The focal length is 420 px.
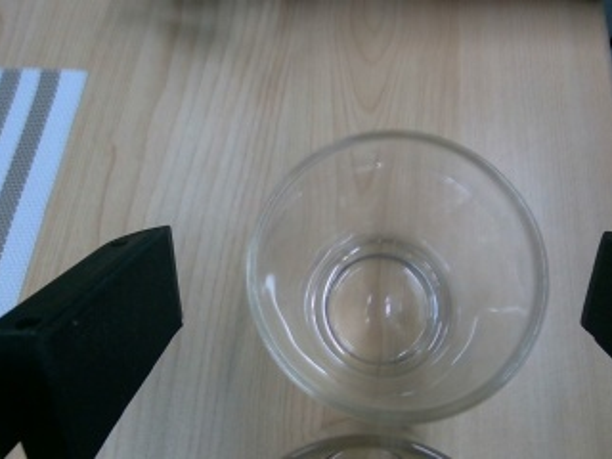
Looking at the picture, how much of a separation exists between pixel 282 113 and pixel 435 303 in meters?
0.122

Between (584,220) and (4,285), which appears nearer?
(584,220)

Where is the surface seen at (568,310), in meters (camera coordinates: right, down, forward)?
(0.113, 0.035, 0.169)

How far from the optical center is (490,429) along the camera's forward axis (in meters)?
0.159

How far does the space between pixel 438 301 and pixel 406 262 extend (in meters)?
0.022

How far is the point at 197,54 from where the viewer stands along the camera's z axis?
0.779 ft

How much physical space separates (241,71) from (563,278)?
0.192 metres

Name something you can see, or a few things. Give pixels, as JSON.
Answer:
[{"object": "clear empty drinking glass", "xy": [396, 287]}]

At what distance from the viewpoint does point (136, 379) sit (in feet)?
0.256

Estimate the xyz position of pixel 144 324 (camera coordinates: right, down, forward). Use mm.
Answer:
(-30, 18, 80)

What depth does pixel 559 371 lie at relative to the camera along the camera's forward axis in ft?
0.531

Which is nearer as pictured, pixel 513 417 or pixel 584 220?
pixel 513 417

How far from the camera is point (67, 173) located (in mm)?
222

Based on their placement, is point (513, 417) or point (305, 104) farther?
point (305, 104)

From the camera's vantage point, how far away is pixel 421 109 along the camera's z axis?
209mm

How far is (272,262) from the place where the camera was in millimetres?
193

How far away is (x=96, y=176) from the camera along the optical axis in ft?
0.719

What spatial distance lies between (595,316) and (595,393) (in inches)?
4.02
